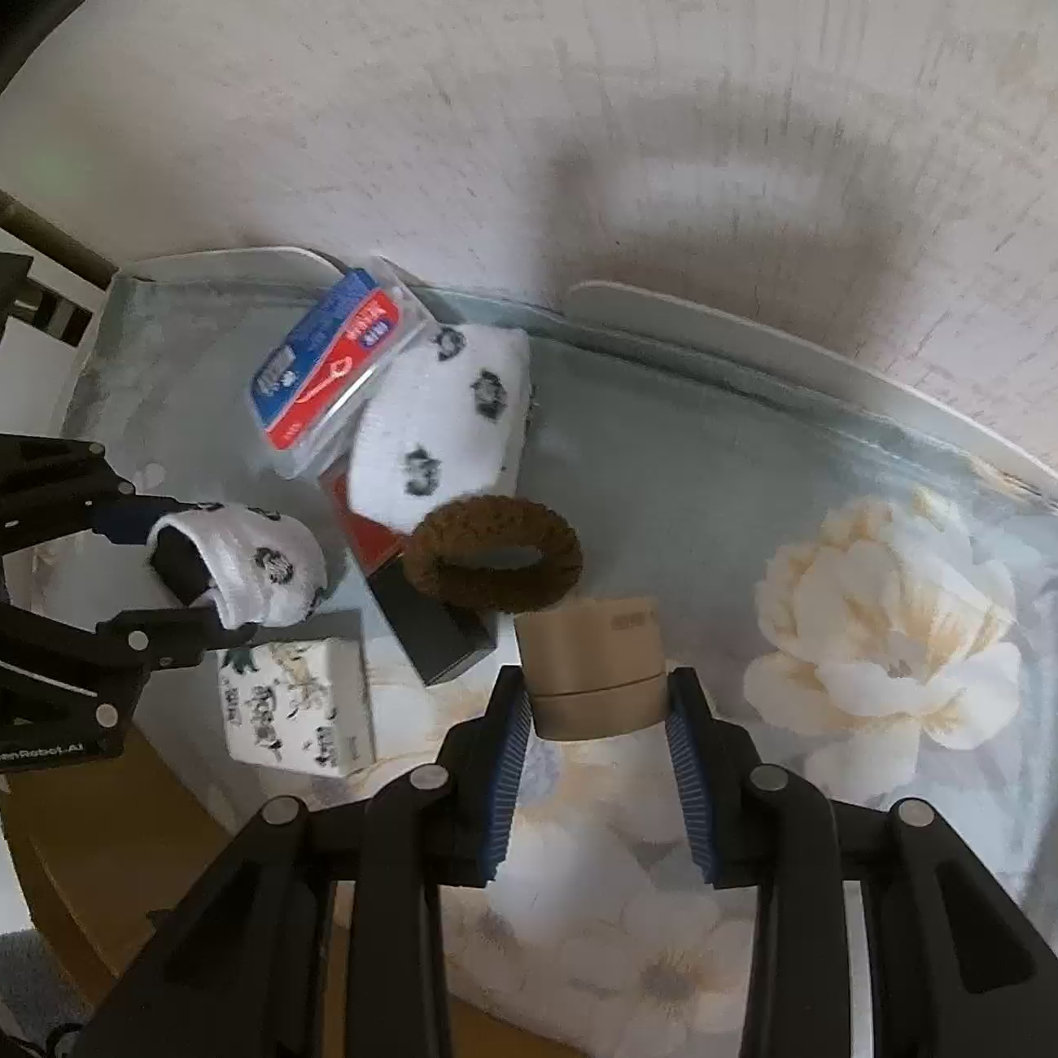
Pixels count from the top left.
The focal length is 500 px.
Operator: Can you estimate how wide the smooth tan cylinder actually is? (Unit: mm) A rough figure will do.
Robot: 31
Operator: Depth of the smooth tan cylinder from the viewer? (Unit: mm) A rough figure will do.
Robot: 104
